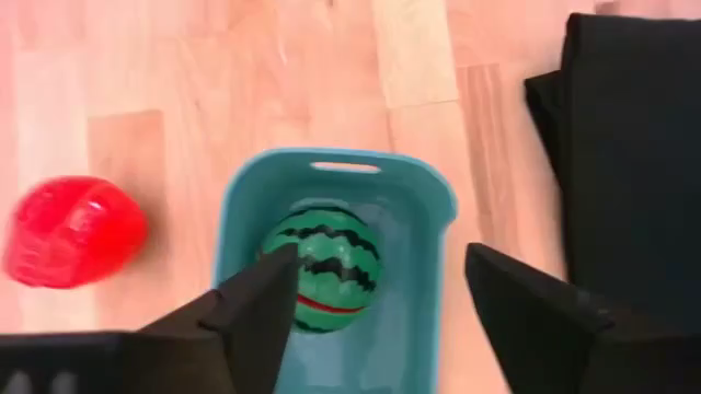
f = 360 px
### Looking at this image, which object is closer to the gripper's fingertips: the dark green striped watermelon ball at 319,268 or the red ball at 72,229?
the dark green striped watermelon ball

### which way does the red ball at 72,229 need to move to get to the small teal plastic tub at 422,192? left or right?
right

### Would the gripper fingertips undershoot the small teal plastic tub at 422,192 given a forward move of 0.049 m?
yes

### Direction in the image for moving the small teal plastic tub at 422,192 to the dark green striped watermelon ball at 319,268? Answer up or down.
down

